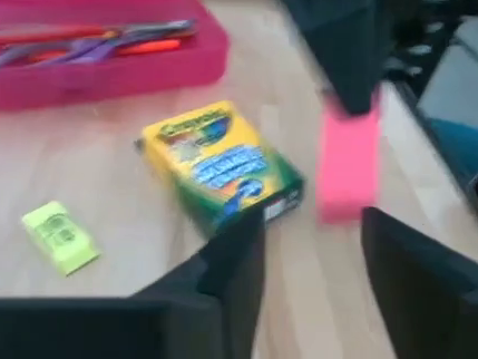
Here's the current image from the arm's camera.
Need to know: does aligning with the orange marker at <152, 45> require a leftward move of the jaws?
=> Yep
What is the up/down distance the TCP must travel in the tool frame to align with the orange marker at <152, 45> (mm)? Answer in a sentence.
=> Moving 42 mm up aligns it.
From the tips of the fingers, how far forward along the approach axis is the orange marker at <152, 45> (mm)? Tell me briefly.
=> Something like 290 mm.
